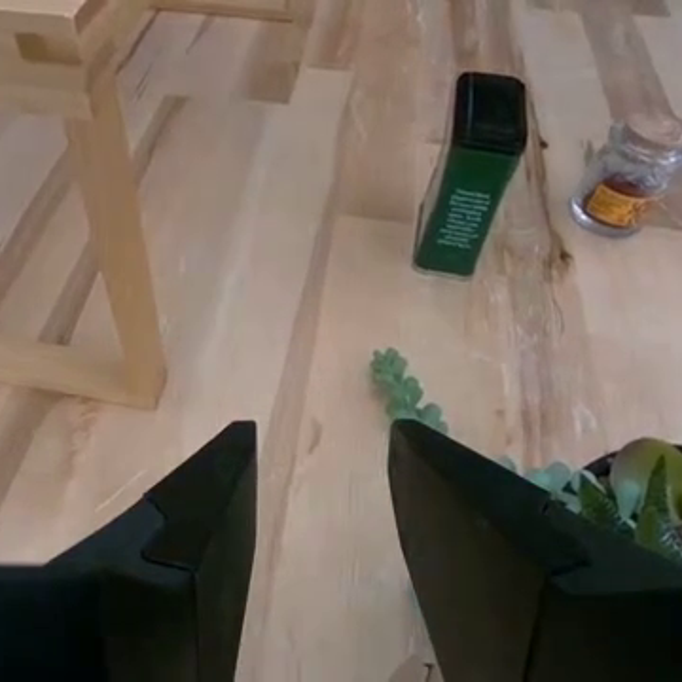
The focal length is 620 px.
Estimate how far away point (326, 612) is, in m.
0.222
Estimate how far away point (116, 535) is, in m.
0.065
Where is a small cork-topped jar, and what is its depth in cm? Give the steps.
Position in the image: (635, 163)
Endpoints: (597, 151), (664, 193)
Size in the image = √((664 - 597)² + (193 - 151)²) = 79 px
Actual size ≈ 4.1 cm
Depth = focal length × actual size / size in the image = 620 × 4.1 / 79 = 32.2 cm
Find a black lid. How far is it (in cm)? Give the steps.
Position in the image: (487, 112)
Endpoints: (456, 109), (526, 116)
Size in the image = √((526 - 456)² + (116 - 109)²) = 70 px
Actual size ≈ 3.0 cm
Depth = focal length × actual size / size in the image = 620 × 3.0 / 70 = 26.6 cm
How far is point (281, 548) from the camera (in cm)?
23.8
